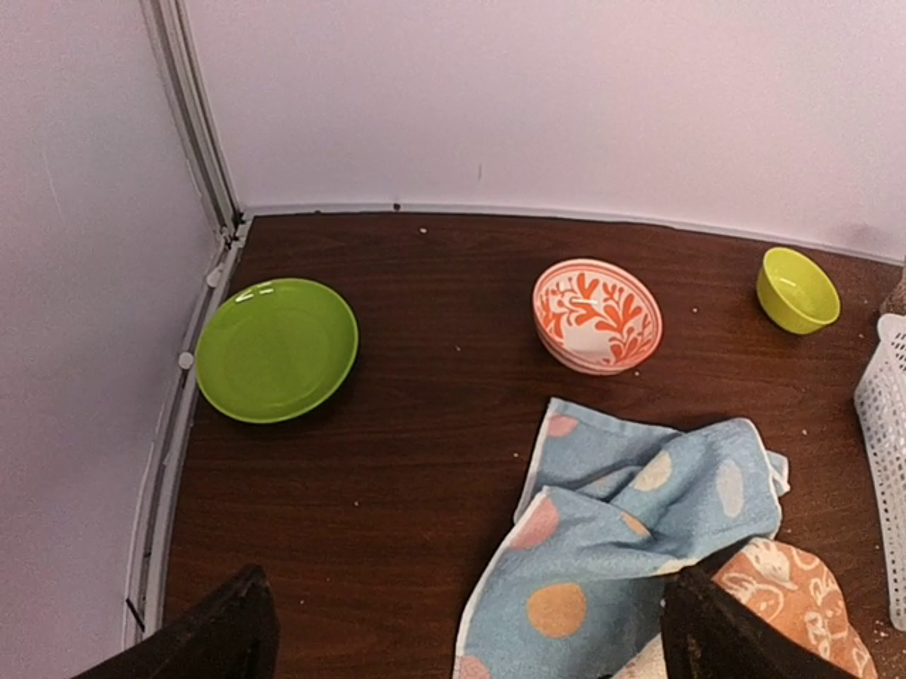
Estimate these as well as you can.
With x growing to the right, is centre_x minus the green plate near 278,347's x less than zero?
No
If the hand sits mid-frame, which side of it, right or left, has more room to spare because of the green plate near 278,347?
Right
